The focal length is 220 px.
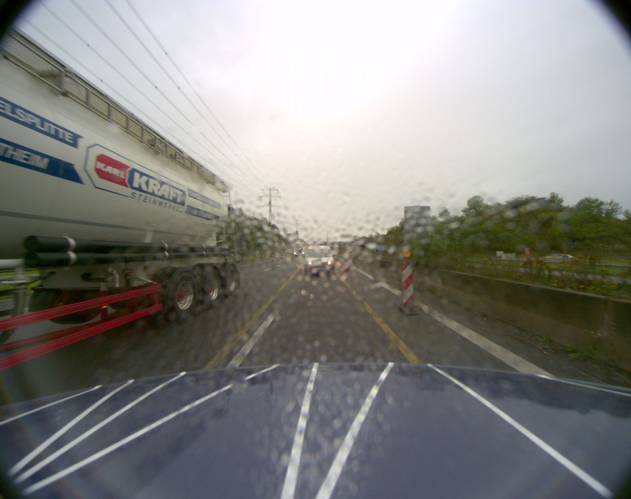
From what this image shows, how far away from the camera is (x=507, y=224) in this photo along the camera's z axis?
58.9 m

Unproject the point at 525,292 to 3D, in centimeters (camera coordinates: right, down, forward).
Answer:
(399, 78, 424)

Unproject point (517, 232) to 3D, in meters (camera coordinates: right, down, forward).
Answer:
(49.92, -4.73, 55.01)

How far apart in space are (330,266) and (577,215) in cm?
7851

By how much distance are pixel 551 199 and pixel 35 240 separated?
103 m

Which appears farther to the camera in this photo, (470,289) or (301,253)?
(301,253)

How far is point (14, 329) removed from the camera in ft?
7.29

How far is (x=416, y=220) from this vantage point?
11.0m

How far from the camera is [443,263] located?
22.8 ft

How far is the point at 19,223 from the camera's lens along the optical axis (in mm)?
2209

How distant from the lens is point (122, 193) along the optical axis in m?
3.21

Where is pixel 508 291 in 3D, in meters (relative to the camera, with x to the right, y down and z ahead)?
(3.68, 0.75, 4.24)

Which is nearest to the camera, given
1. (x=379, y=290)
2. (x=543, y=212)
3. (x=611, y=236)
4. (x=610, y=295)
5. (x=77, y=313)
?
(x=610, y=295)

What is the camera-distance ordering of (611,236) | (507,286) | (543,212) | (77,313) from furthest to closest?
(543,212) > (611,236) > (507,286) > (77,313)

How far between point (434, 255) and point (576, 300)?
11.5 ft

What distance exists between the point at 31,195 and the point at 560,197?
10338 centimetres

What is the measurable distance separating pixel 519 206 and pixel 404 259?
82.0m

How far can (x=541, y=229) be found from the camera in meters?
56.2

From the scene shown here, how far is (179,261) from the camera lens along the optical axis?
15.3 ft

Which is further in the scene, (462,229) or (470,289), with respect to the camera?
(462,229)

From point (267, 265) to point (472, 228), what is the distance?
60.9 metres

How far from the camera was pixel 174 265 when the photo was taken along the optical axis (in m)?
4.53

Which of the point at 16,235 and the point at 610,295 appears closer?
the point at 16,235
